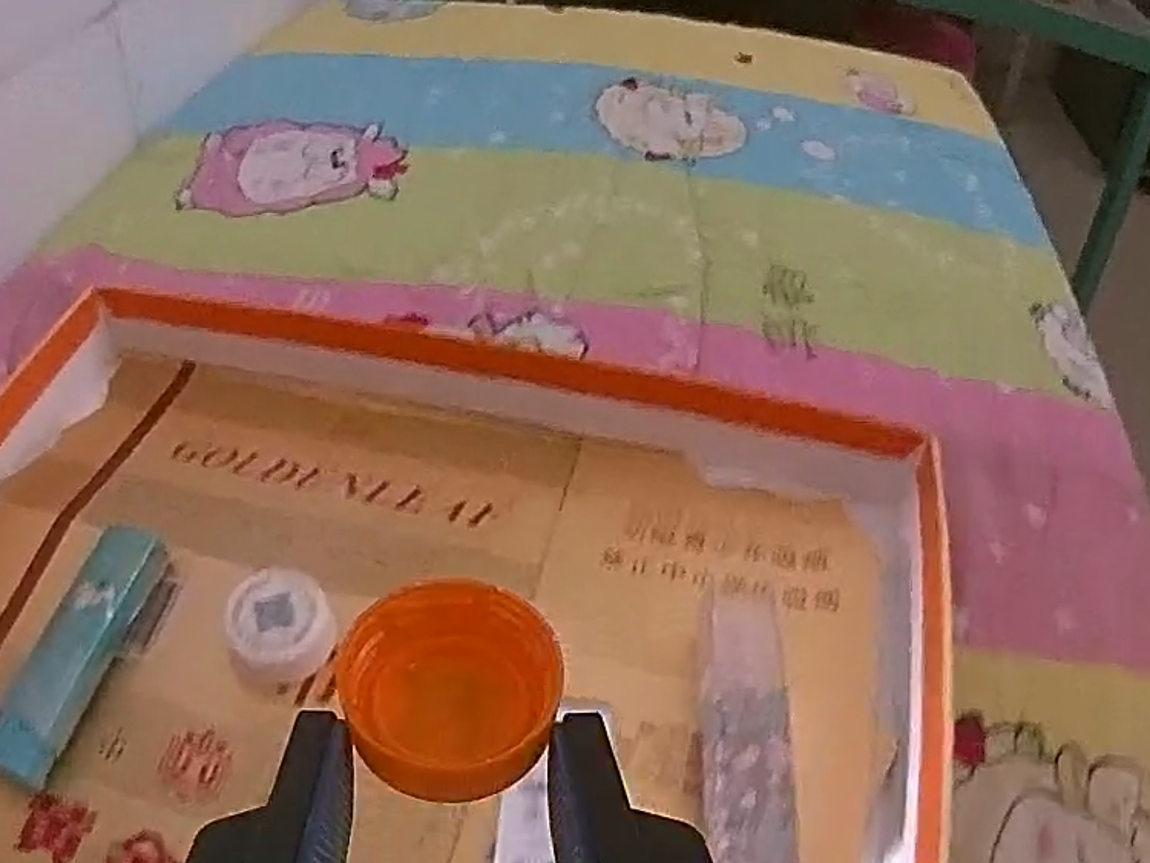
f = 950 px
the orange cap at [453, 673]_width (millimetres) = 30
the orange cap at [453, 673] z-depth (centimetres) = 13
